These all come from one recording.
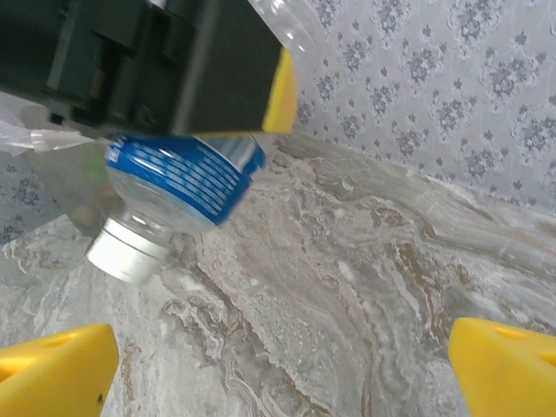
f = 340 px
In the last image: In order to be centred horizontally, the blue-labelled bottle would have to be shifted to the right.
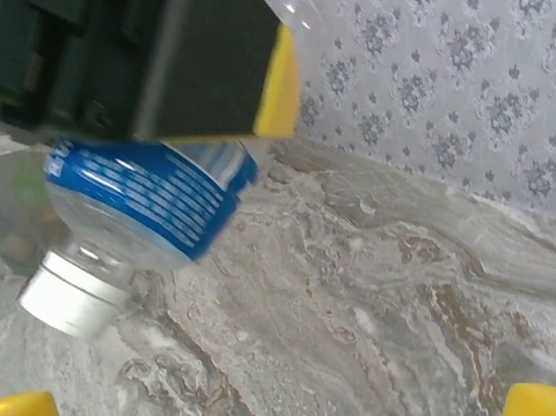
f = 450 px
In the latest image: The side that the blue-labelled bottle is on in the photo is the left.
